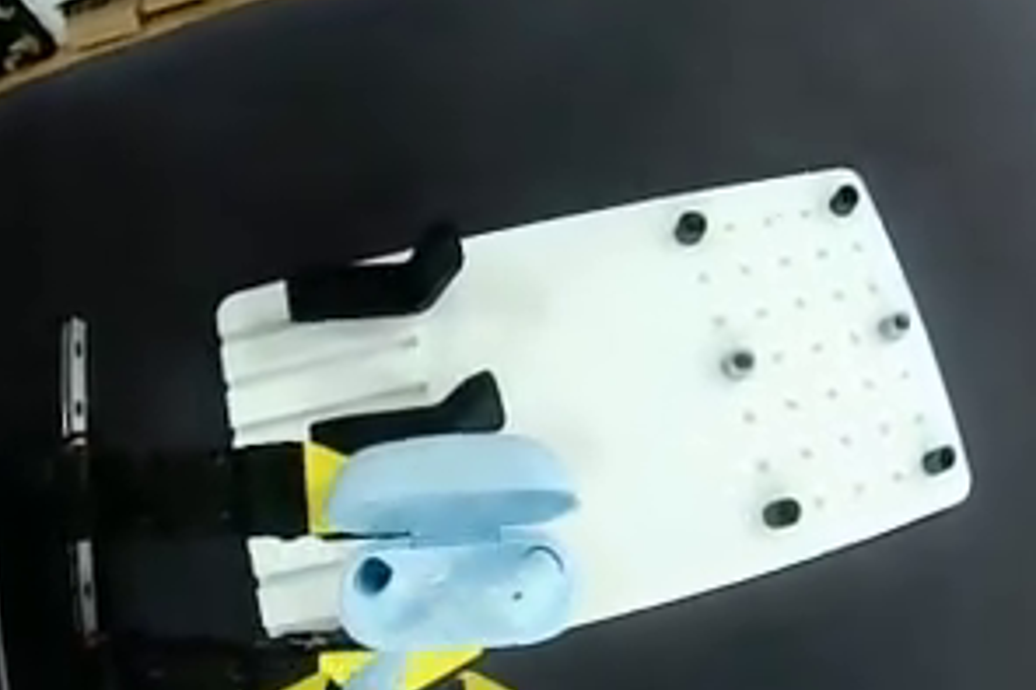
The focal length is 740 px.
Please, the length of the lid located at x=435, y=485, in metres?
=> 0.045 metres.
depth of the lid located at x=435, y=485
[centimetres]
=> 13.6 centimetres.
